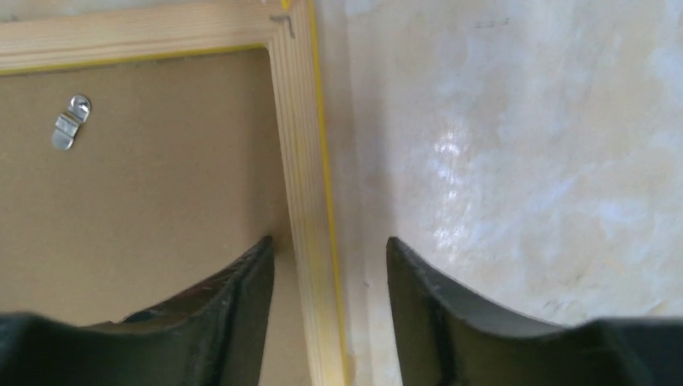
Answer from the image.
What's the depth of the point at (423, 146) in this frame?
approx. 149 millimetres
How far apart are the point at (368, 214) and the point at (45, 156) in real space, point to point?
approx. 137 millimetres
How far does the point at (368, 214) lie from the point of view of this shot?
approx. 157 millimetres
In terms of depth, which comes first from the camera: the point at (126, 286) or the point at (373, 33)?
the point at (373, 33)
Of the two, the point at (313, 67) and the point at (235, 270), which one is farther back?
the point at (313, 67)
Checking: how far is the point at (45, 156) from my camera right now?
approx. 150 millimetres
